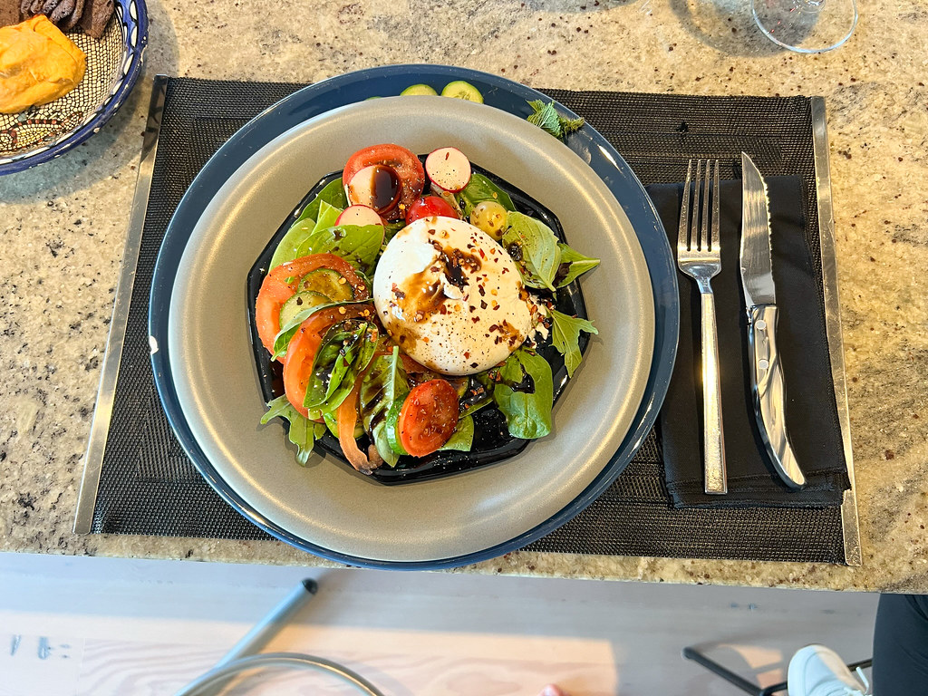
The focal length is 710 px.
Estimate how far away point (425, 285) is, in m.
0.396
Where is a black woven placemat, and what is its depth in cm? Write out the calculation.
Location: (631, 501)
Endpoints: (124, 356), (815, 256)
Size in the image = sqrt((815 - 124)**2 + (356 - 256)**2) = 698 px
Actual size ~ 43.8 cm
Distance from the camera = focal length * actual size / size in the image = 710 * 43.8 / 698 = 44.6 cm
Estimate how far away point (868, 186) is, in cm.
49.0
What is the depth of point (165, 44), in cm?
51.4
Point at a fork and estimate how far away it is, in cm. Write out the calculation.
Location: (701, 271)
Endpoints: (696, 162), (719, 494)
Size in the image = sqrt((719 - 696)**2 + (494 - 162)**2) = 333 px
Actual size ~ 20.7 cm
Distance from the camera = focal length * actual size / size in the image = 710 * 20.7 / 333 = 44.1 cm
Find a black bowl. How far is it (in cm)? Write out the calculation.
Location: (484, 419)
Endpoints: (253, 326), (562, 388)
Size in the image = sqrt((562 - 253)**2 + (388 - 326)**2) = 315 px
Actual size ~ 18.1 cm
Distance from the camera = focal length * actual size / size in the image = 710 * 18.1 / 315 = 40.8 cm
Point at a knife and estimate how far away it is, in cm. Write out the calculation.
Location: (765, 324)
Endpoints: (742, 152), (789, 487)
Size in the image = sqrt((789 - 742)**2 + (487 - 152)**2) = 338 px
Actual size ~ 20.5 cm
Distance from the camera = focal length * actual size / size in the image = 710 * 20.5 / 338 = 43.1 cm
